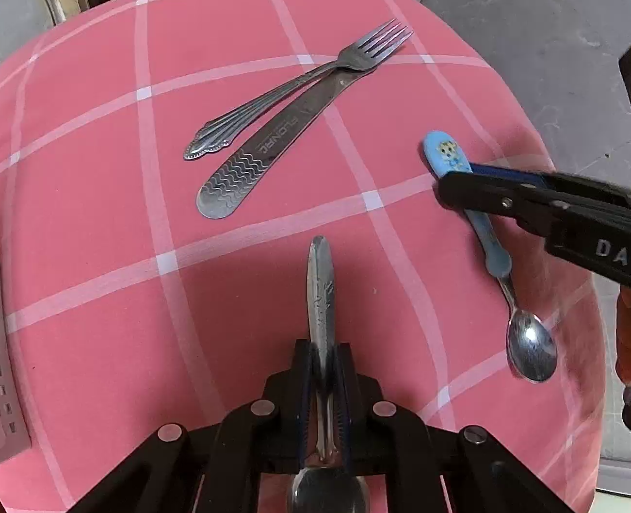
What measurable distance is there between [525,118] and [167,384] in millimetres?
317

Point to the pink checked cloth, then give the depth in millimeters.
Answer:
(83, 189), 118 millimeters

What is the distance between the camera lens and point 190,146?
0.442ft

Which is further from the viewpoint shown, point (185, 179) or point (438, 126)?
point (438, 126)

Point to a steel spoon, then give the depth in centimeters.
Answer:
(321, 286), 12.5 centimeters

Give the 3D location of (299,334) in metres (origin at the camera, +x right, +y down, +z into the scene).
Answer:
(-0.007, 0.033, 0.123)

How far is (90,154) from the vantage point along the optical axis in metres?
0.122

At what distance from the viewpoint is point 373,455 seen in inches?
2.41

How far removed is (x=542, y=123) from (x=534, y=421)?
1.956 feet

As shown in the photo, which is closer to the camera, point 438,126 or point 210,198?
point 210,198

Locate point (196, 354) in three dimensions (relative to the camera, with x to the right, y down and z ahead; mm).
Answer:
(-50, 40, 112)

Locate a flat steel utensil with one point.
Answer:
(254,164)

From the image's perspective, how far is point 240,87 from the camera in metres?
0.148

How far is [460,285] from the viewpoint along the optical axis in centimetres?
13.7

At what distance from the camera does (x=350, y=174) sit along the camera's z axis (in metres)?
0.148

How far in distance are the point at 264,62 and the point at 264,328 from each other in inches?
6.04

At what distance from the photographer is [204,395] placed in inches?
4.26

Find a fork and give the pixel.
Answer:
(365, 52)

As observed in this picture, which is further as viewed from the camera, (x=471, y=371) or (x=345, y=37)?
(x=345, y=37)

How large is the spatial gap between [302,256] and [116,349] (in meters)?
0.095

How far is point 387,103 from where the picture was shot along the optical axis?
16.4 cm
